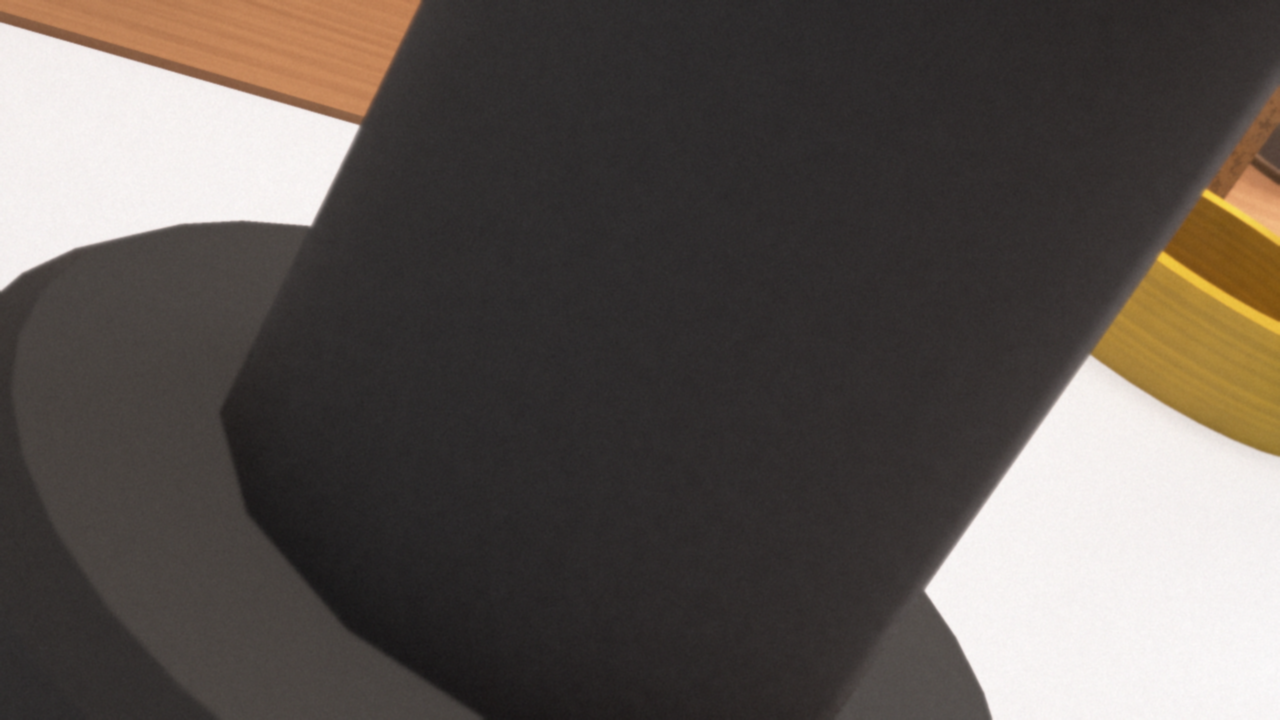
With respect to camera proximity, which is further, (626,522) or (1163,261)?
(1163,261)

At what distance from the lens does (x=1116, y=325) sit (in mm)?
400

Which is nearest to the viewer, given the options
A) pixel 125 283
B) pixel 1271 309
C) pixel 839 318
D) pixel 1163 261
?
pixel 839 318

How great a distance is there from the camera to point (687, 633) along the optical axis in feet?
0.46

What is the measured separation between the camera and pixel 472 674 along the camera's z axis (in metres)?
0.14

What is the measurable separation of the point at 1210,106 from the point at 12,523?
0.281 feet

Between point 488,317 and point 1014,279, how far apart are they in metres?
0.04

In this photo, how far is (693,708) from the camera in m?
0.14

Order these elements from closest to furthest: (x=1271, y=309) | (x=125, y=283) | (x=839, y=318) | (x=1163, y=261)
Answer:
(x=839, y=318)
(x=125, y=283)
(x=1163, y=261)
(x=1271, y=309)

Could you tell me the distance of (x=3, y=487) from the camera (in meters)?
0.14

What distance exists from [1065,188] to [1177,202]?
14 mm

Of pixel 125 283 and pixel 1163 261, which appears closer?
pixel 125 283

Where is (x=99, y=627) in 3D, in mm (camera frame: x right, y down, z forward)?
(-36, 18, 131)

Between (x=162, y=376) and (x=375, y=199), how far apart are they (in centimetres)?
2.9

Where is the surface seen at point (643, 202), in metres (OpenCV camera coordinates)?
(0.000, -0.010, 0.127)

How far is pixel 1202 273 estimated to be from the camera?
1.556ft

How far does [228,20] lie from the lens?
12.78 inches

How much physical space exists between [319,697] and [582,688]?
0.02 metres

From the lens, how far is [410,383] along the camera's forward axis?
138 mm

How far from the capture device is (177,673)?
13.0 centimetres

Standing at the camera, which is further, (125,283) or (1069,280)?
(125,283)

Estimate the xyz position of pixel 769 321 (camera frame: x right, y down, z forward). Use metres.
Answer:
(0.008, -0.002, 0.128)

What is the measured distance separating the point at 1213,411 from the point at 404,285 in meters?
0.29
